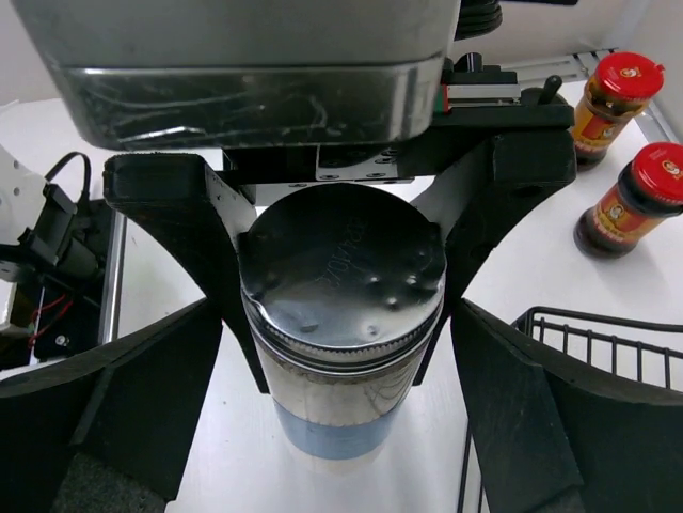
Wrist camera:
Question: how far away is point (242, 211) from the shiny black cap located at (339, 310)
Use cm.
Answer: 4.4 cm.

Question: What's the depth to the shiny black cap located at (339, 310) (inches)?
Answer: 4.2 in.

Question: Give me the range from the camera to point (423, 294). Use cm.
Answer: 11.0 cm.

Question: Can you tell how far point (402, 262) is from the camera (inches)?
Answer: 4.5 in.

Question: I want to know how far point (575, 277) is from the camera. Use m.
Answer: 0.481 m.

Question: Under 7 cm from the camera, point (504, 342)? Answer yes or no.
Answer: No.

